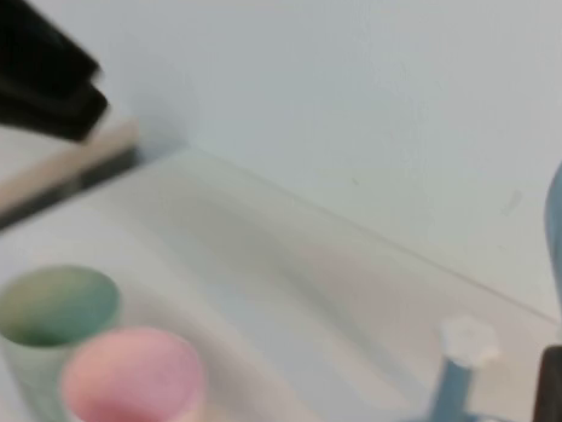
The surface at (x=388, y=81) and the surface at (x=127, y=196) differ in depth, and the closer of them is the surface at (x=388, y=81).
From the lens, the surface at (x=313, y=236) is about 64.7 cm away.
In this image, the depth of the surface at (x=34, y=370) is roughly 44.8 cm.
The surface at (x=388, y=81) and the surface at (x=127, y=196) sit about 26.5 cm from each other.
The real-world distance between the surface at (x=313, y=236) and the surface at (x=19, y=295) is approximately 25.9 cm.
